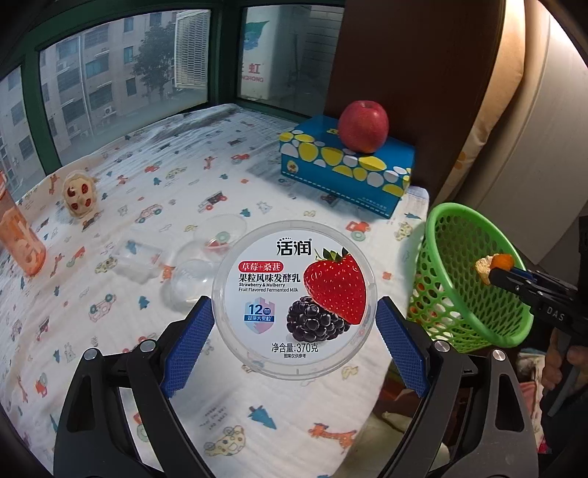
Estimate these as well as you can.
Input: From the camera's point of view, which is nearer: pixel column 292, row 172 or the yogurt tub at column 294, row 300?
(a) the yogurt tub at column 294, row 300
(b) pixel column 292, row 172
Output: a
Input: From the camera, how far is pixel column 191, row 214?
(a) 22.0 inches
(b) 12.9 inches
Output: b
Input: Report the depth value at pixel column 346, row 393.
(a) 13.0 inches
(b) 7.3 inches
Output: b
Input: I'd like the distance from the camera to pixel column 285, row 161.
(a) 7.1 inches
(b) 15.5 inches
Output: b
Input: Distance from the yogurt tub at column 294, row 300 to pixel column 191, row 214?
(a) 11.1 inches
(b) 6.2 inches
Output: a
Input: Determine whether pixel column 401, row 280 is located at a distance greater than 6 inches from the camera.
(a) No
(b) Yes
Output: b
